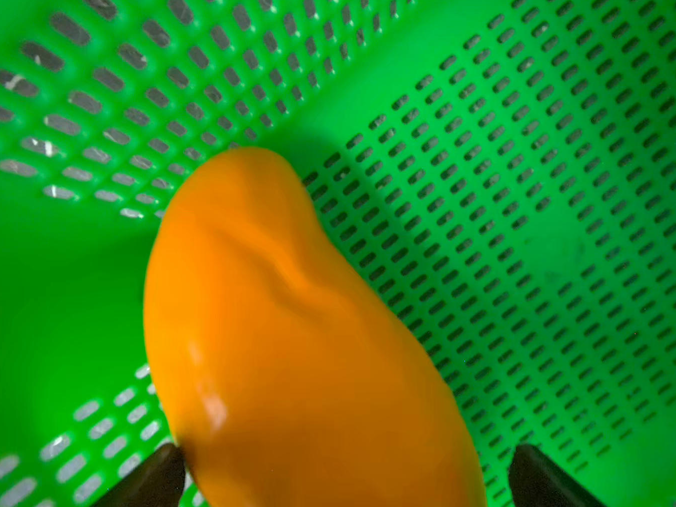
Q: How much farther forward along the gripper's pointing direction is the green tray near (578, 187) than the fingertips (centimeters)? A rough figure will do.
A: That'd be 8cm.
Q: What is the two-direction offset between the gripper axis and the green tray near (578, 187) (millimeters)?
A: Move 95mm to the right and 52mm up.
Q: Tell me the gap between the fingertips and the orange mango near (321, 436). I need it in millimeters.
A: approx 13mm
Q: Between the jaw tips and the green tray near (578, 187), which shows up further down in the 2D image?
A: In the 2D image, the jaw tips appear further down.
